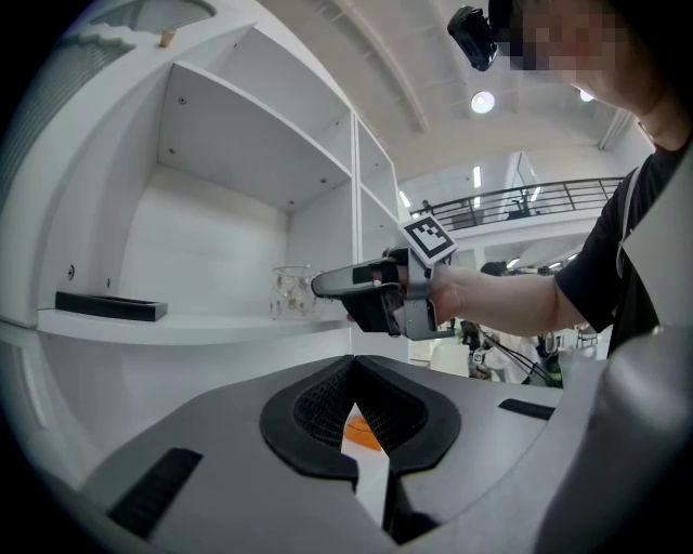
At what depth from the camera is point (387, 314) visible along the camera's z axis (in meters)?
0.222

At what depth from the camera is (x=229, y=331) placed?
0.131 m

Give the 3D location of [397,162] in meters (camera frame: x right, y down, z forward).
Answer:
(1.304, -3.115, 3.824)

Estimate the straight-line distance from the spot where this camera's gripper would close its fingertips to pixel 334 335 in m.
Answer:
0.518

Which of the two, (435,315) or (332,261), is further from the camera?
(332,261)

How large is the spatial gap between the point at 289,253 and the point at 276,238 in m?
0.059

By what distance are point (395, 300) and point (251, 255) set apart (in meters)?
0.363

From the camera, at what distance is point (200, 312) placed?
27.3 cm

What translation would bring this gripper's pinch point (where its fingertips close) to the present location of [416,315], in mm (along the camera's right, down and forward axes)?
(70, -8, 73)

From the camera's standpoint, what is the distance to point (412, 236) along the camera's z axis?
7.51 inches

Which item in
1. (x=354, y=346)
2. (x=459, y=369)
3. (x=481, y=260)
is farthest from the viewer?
(x=481, y=260)

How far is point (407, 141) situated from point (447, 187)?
5.510 feet

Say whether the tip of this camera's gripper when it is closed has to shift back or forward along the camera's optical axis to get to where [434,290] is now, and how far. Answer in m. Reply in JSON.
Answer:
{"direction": "forward", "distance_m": 0.090}

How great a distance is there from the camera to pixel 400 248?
18.8 cm

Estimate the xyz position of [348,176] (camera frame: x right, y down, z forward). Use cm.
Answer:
(-0.4, -22.8, 33.7)

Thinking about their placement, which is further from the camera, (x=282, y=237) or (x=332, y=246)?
(x=282, y=237)

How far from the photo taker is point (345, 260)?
322mm

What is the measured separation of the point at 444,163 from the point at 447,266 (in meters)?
4.945

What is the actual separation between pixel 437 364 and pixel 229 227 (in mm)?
1554

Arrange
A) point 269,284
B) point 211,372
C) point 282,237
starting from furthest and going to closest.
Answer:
point 282,237 → point 269,284 → point 211,372

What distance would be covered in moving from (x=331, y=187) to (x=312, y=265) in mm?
198

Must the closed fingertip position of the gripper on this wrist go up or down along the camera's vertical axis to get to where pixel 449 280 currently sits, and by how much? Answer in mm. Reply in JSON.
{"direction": "up", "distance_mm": 49}

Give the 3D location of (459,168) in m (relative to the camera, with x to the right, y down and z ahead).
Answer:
(2.929, -2.921, 3.411)

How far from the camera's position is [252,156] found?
0.251m

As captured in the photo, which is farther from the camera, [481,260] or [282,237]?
[481,260]

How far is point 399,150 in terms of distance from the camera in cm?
358.5

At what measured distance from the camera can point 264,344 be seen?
0.384 meters
